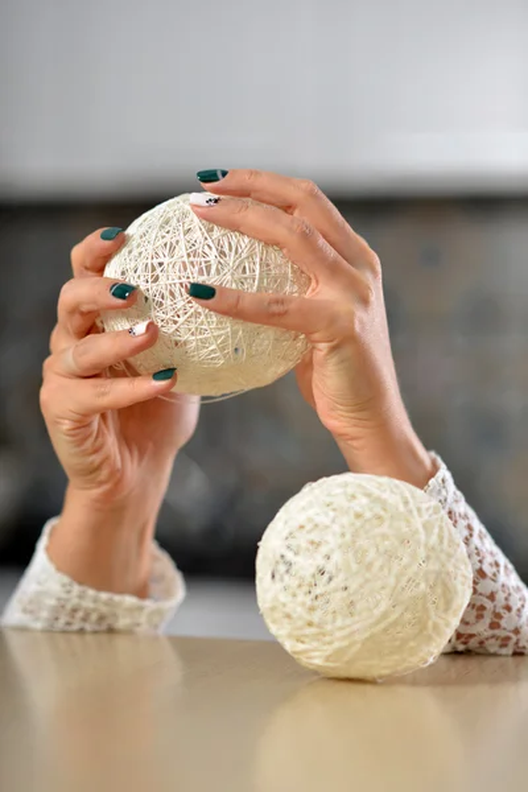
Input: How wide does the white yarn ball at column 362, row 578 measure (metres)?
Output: ~0.100 metres
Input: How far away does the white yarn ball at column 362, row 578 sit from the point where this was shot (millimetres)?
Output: ~706 millimetres
